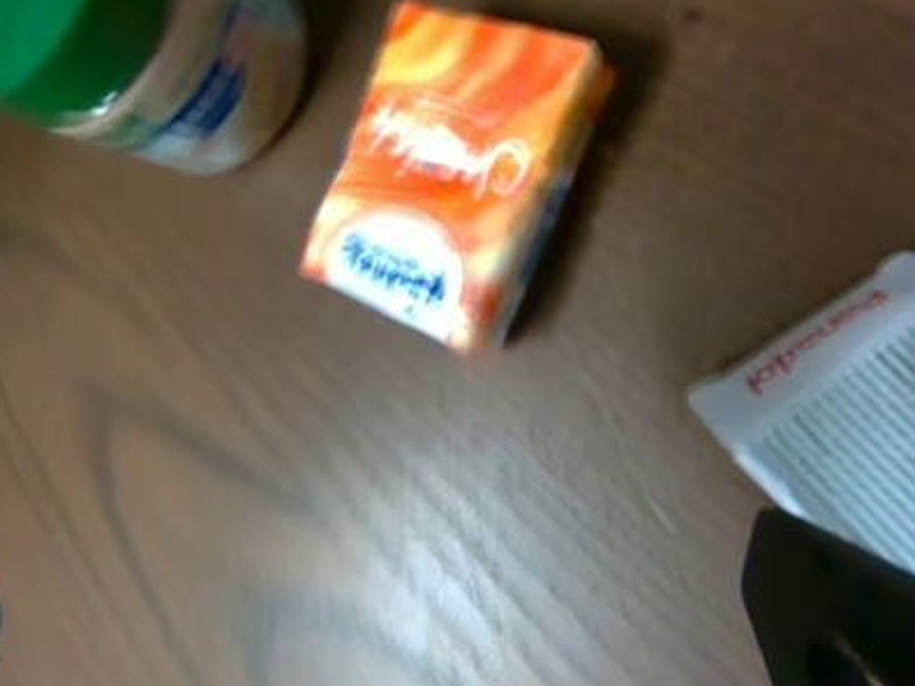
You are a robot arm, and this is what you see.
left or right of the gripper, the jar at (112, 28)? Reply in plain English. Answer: Hmm, left.
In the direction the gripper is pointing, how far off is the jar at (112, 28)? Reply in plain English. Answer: 0.111 m.
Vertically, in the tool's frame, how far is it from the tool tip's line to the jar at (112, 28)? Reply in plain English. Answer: Estimate: 0.060 m up.
